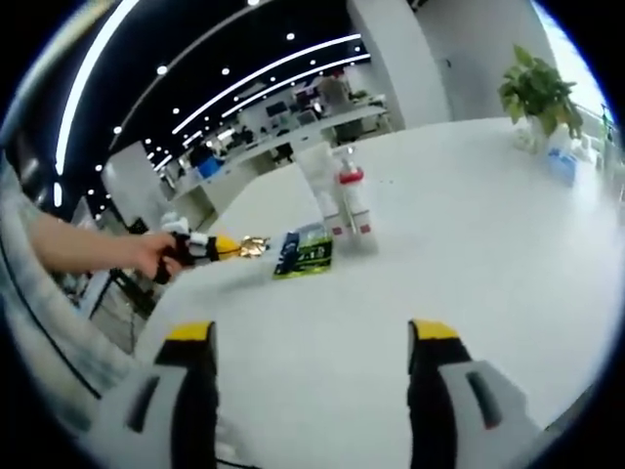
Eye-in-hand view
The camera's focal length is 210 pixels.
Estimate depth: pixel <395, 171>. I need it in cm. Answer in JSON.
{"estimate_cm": 53.9}
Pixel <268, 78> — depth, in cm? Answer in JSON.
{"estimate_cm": 435.2}
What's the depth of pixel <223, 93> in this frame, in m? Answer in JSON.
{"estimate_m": 3.846}
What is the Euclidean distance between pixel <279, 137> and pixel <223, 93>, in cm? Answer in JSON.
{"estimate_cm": 269.0}
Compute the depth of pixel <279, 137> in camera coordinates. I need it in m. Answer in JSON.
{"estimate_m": 3.017}
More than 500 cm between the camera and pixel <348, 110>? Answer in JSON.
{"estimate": false}
